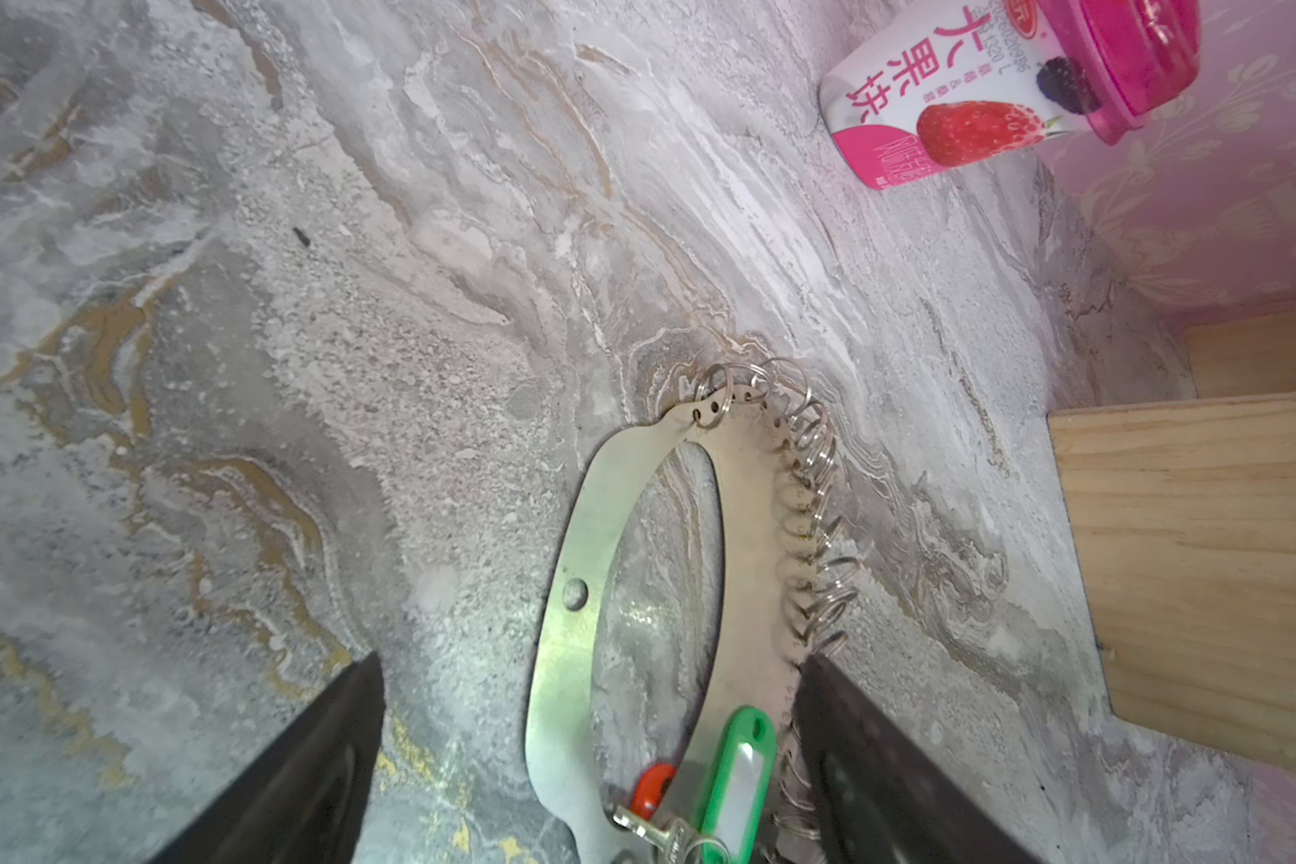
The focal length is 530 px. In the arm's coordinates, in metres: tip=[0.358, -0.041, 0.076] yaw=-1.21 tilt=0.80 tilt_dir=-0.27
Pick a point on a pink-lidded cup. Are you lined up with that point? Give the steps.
Pink-lidded cup: pixel (1050, 43)
Going straight down, the gripper lands at: (464, 611)
Error right in the image ≈ 0.175 m
Error up in the image ≈ 0.175 m
Image right, in the arm's axes = (cos(yaw), sin(yaw)) = (cos(-1.21), sin(-1.21)) = (0.353, -0.936)
Image up, in the arm's axes = (-sin(yaw), cos(yaw)) = (0.936, 0.353)
Move = error right × image right + error up × image up = 0.175 × (0.353, -0.936) + 0.175 × (0.936, 0.353) = (0.226, -0.102) m
Goal = tip + move = (0.358, -0.041) + (0.226, -0.102) = (0.584, -0.143) m
Distance to move = √(0.226² + (-0.102)²) = 0.248 m
Lined up (within 0.02 m)? 0.248 ≥ 0.02, so no
